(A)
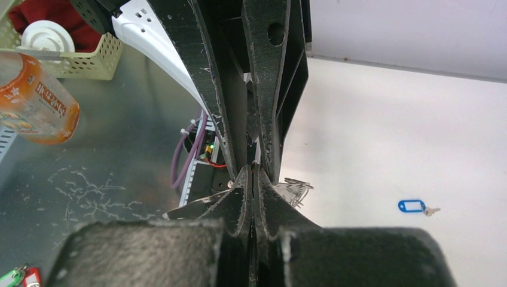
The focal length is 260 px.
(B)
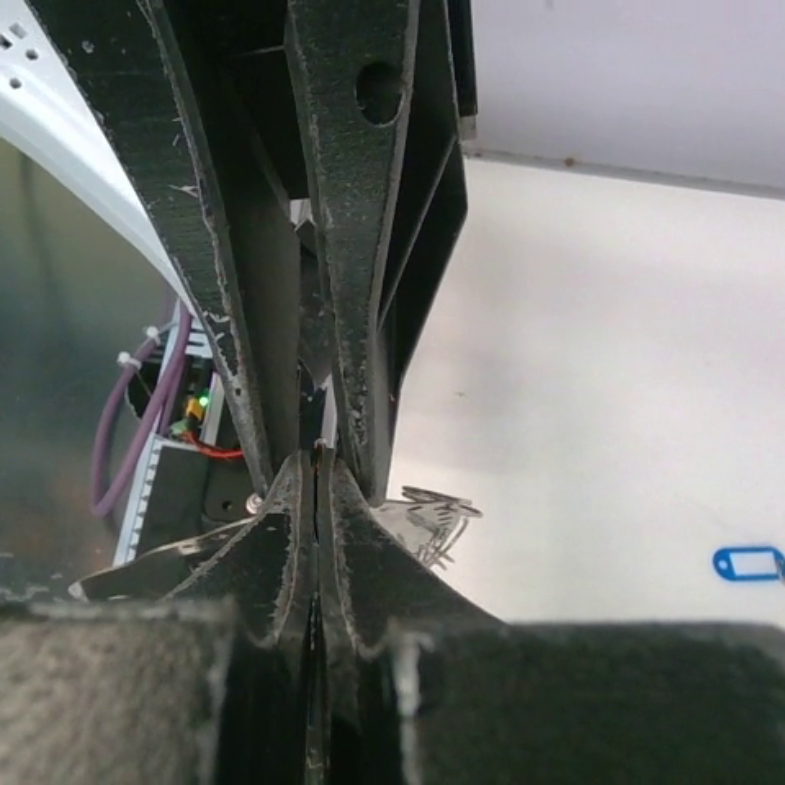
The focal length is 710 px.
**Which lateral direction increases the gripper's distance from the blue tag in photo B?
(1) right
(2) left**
(2)

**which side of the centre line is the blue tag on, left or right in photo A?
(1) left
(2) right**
(2)

